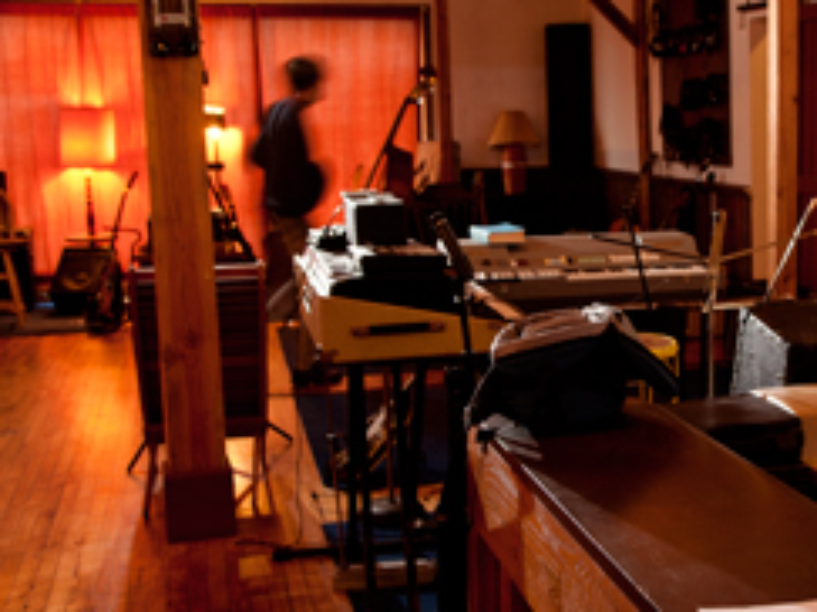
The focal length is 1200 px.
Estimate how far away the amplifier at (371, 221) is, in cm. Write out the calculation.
Edge pixels: (344, 216), (408, 216)
Physical size ≈ 22.1 cm
Size in pixels = 408 - 344 = 64 px
Distance from the camera = focal length * physical size / size in pixels = 1200 * 22.1 / 64 = 414.4 cm
